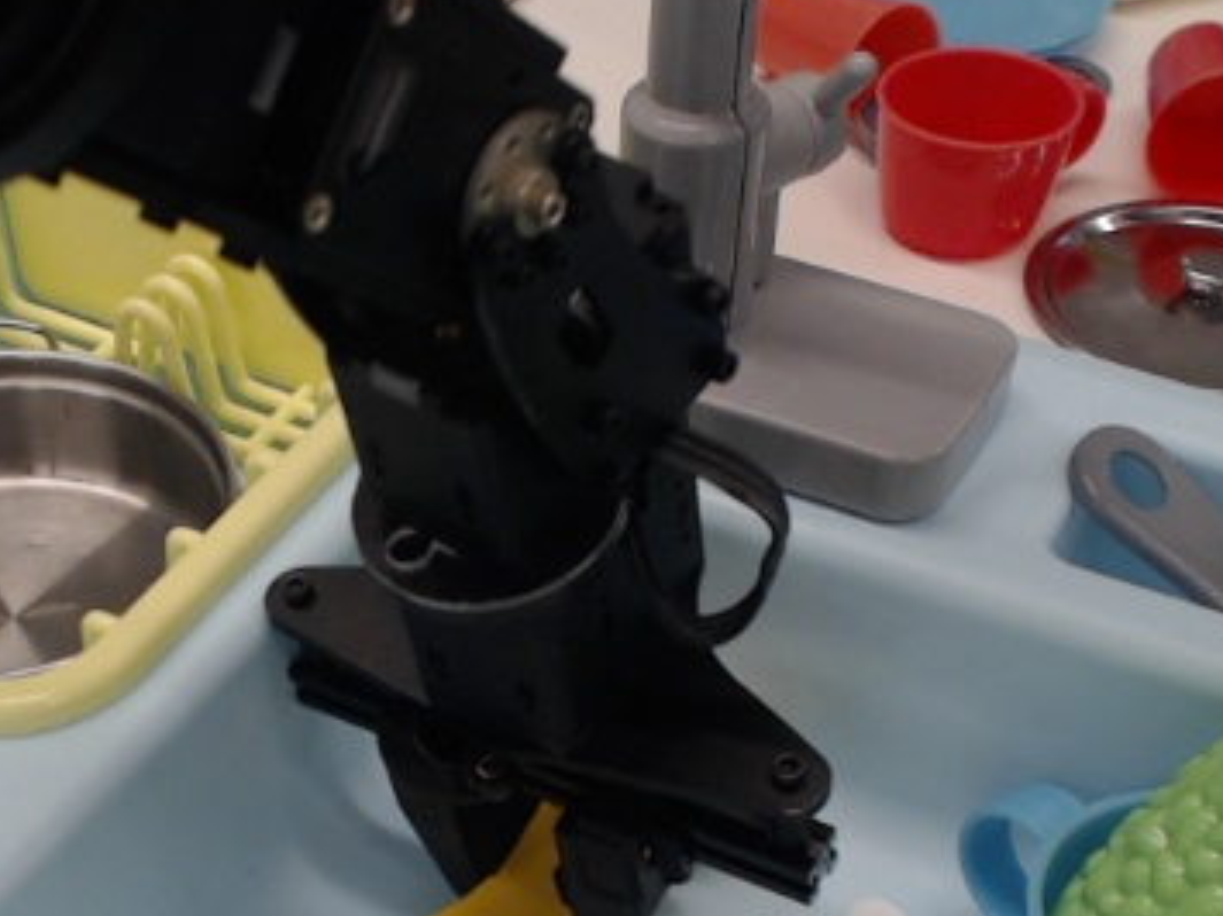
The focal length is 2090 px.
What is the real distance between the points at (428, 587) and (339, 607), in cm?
6.2
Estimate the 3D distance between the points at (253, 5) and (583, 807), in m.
0.17
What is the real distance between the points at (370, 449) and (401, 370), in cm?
2.2
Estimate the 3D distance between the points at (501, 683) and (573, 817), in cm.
3.4
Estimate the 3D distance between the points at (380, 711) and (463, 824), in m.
0.03
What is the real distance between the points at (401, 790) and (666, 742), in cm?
5.6
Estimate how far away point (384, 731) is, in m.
0.35
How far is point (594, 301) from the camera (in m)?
0.26
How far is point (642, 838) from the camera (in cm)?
33.6
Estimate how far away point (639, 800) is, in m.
0.34
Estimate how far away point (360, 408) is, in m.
0.28
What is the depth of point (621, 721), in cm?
33.0
